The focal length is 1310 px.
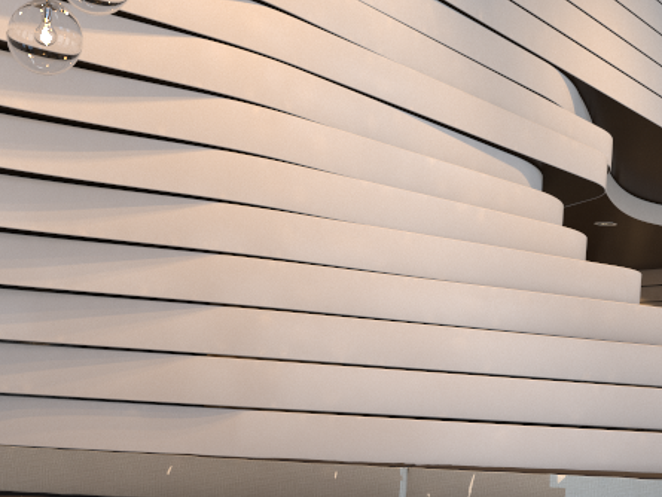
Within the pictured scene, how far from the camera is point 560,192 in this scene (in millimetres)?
7455

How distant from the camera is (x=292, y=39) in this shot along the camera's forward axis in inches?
194

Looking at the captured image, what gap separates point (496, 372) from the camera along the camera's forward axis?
509 cm

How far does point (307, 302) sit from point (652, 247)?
8.55 meters

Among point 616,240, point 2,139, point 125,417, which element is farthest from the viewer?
point 616,240

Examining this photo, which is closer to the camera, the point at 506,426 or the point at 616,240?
the point at 506,426

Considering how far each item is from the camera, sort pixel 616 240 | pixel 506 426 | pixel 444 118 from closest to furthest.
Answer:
1. pixel 506 426
2. pixel 444 118
3. pixel 616 240

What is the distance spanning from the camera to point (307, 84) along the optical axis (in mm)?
4994

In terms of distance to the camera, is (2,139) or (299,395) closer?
(2,139)

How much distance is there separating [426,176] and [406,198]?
27cm

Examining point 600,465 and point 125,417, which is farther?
point 600,465

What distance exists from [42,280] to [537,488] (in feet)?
6.27

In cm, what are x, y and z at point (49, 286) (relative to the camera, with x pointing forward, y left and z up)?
(447, 94, -13)

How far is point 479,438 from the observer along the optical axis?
16.0 feet

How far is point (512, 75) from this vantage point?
6419mm

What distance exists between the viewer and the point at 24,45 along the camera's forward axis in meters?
3.05

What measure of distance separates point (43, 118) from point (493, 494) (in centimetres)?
204

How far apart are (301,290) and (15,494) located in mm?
1232

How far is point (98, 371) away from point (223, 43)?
122 centimetres

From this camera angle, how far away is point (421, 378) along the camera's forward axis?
4.91 meters

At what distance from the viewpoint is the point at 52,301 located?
4.52 meters

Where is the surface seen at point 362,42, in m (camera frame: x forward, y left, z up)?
(5.32, -0.13, 0.81)

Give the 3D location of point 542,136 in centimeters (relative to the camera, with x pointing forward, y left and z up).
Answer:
(650, -104, 55)
